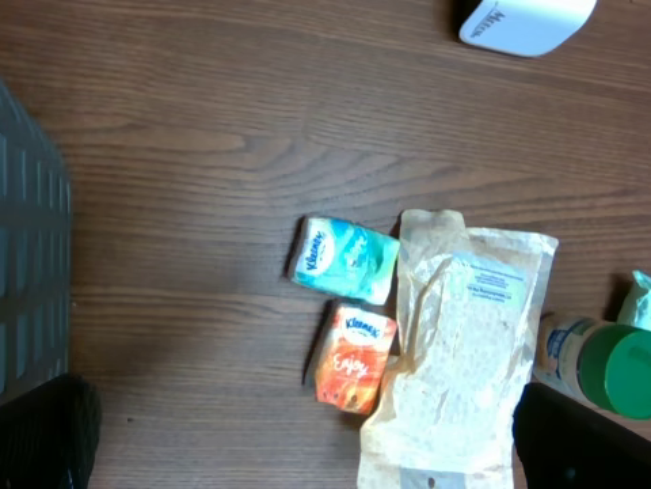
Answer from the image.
Ignoring left-right and up-down, how far ahead of the fingers along the gripper's pointing direction is the orange packet @ [360, 332]? (in cm) A rough figure will do. -> 20 cm.
By how much, and which way, is the teal packet @ [345, 257] off to the side of the gripper? (in cm) A rough figure will do. -> Right by 3 cm.
left or right to line up w/ the orange packet @ [360, 332]? -> Right.
